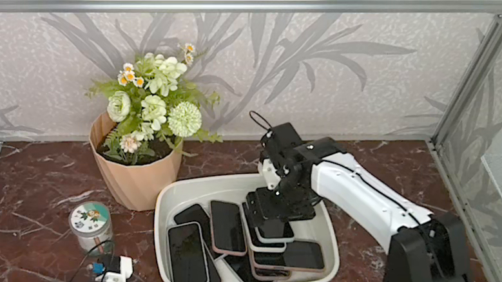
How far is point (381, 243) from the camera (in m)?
0.610
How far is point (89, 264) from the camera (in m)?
0.708
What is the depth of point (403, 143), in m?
1.248
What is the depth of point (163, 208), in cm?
100.2
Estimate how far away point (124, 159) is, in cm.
99.4
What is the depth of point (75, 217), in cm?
97.7
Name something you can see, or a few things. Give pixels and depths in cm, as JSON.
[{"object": "beige flower pot", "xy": [130, 187], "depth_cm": 99.1}, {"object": "round tin with cartoon lid", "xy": [91, 222], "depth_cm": 96.5}, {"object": "large phone grey case", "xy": [188, 267], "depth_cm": 97.4}, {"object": "dark phone back of box", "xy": [194, 213], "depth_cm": 107.5}]
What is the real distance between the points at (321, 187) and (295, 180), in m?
0.056
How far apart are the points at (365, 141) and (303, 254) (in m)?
0.393
